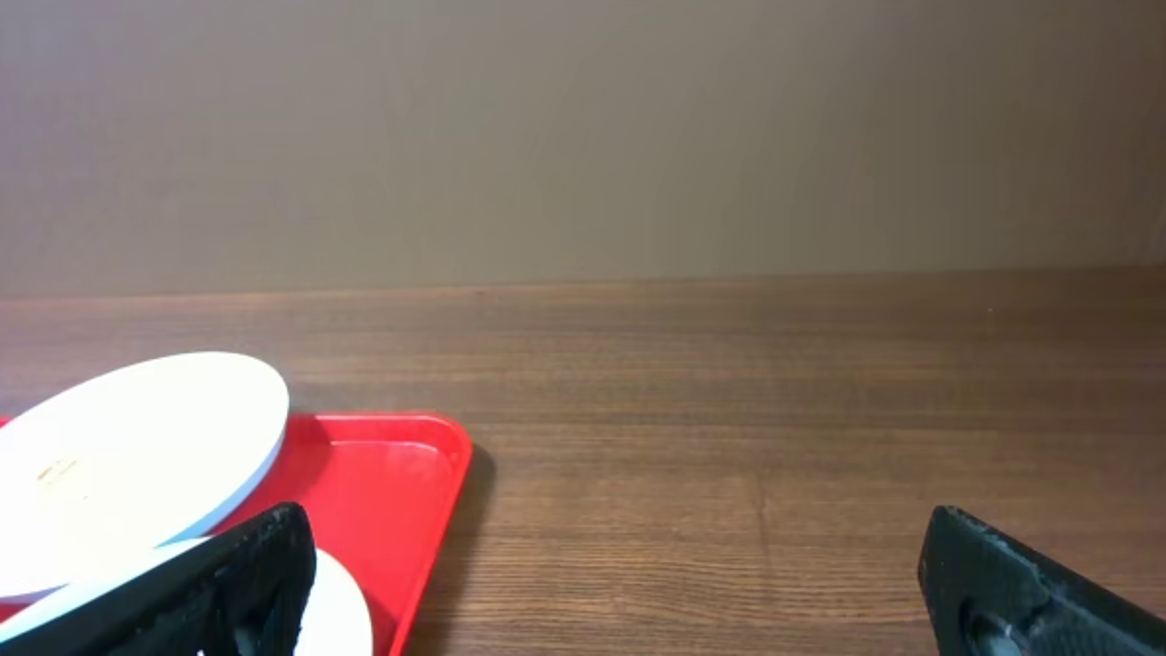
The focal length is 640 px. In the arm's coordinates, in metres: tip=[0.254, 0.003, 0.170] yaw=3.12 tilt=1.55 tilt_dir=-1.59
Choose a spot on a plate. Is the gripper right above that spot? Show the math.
Plate: pixel (125, 469)
Spot straight below the gripper: below the picture
Offset right in the picture ≈ -0.314 m
Offset up in the picture ≈ 0.230 m
Picture right, in the arm's axes = (cos(yaw), sin(yaw)) = (cos(3.12), sin(3.12)) = (-1.000, 0.022)
Picture up, in the arm's axes = (-sin(yaw), cos(yaw)) = (-0.022, -1.000)
Move = offset right * picture right + offset up * picture up = -0.314 * (-1.000, 0.022) + 0.230 * (-0.022, -1.000) = (0.309, -0.237) m
Goal = tip + move = (0.254, 0.003) + (0.309, -0.237) = (0.563, -0.234) m
Length of the move = sqrt(0.309^2 + (-0.237)^2) = 0.389 m
Lined up (within 0.02 m)? 0.389 >= 0.02, so no
